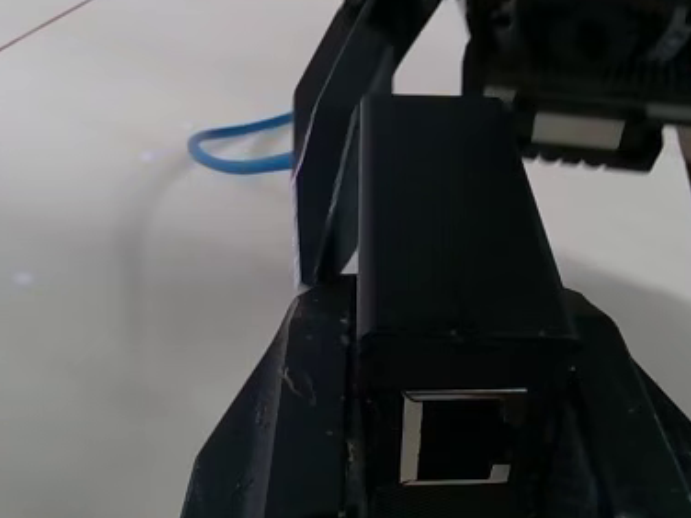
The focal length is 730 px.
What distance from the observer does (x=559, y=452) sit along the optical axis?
70 mm

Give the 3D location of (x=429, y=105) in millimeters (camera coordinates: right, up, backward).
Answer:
(12, 21, -100)

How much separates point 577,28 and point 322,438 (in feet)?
0.353

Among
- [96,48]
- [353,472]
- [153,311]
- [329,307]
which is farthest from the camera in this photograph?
[96,48]

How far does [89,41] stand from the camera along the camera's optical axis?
0.361 meters

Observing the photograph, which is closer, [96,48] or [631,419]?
[631,419]

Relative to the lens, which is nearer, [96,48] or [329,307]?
[329,307]

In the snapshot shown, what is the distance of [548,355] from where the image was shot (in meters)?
0.066

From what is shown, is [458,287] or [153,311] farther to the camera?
[153,311]

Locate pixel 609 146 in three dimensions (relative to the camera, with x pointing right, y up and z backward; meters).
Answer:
(0.057, 0.024, -0.154)

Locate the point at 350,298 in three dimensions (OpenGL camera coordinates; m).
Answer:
(0.001, -0.005, -0.084)

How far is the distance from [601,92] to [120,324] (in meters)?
0.164

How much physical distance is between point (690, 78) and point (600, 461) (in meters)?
0.108

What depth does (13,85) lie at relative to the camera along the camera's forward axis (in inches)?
12.39

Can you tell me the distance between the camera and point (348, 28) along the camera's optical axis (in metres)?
0.133

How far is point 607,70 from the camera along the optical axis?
0.468 ft

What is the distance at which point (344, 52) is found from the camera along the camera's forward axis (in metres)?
0.129

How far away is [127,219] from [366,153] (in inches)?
7.89

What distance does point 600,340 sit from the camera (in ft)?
0.248

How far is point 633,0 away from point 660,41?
12mm

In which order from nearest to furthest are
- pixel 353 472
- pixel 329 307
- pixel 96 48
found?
1. pixel 353 472
2. pixel 329 307
3. pixel 96 48

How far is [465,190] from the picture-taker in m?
0.084

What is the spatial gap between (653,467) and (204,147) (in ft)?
0.926
